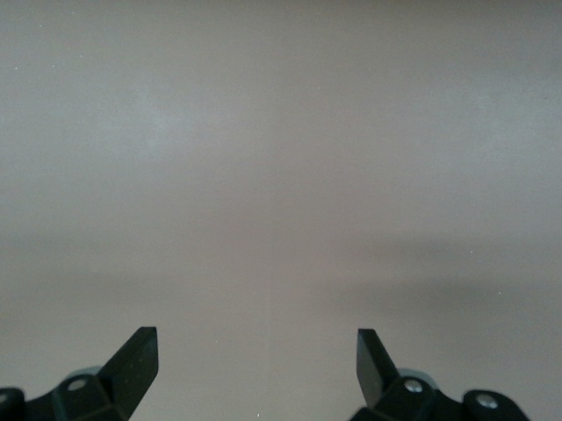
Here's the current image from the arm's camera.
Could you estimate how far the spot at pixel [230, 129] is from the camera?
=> 49.4cm
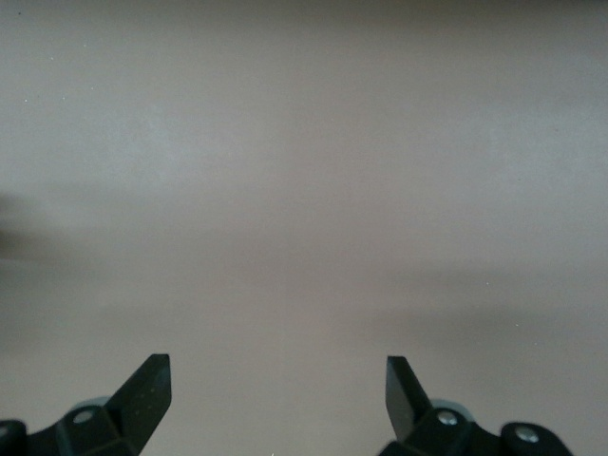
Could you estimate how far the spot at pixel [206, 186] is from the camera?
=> 53.6cm
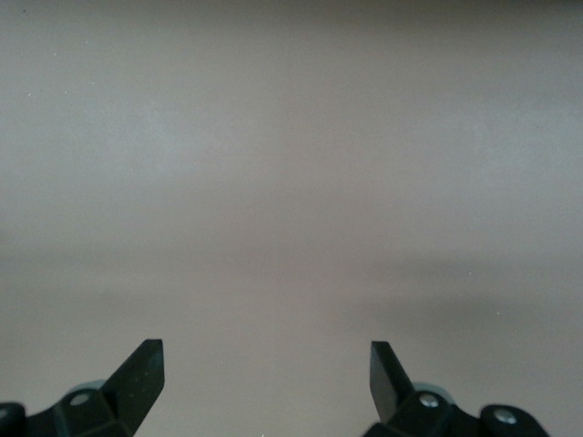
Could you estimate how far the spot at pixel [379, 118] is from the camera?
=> 52.1cm
